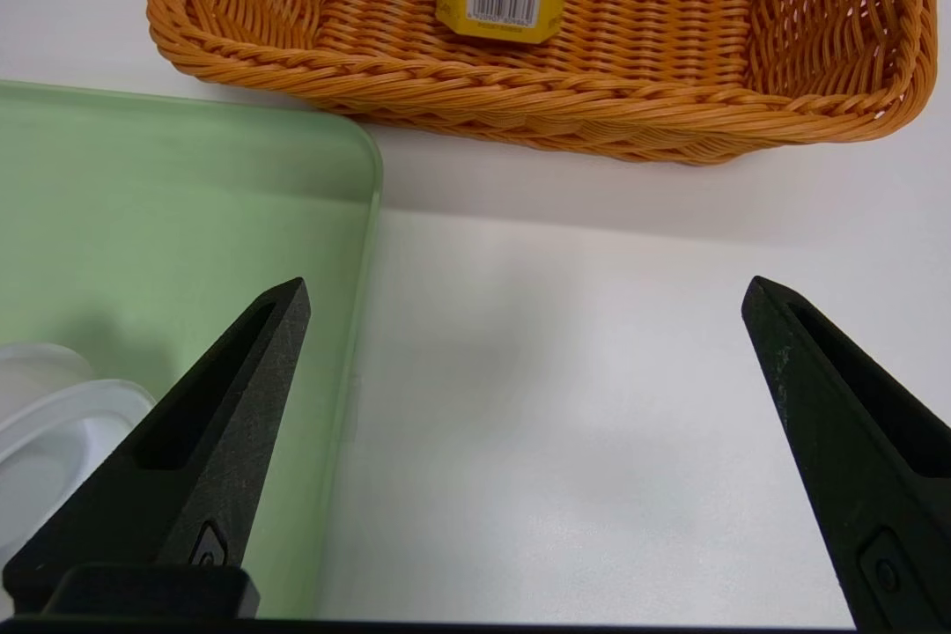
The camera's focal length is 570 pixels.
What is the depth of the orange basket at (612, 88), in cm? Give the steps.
True size ≈ 26.4 cm
Edges: (214, 82), (935, 82)
Apparent size = 935 - 214 = 721 px
Depth = focal length * true size / apparent size = 570 * 26.4 / 721 = 20.9 cm
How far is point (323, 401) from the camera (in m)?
0.265
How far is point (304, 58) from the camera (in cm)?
21.0
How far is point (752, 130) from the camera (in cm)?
20.5
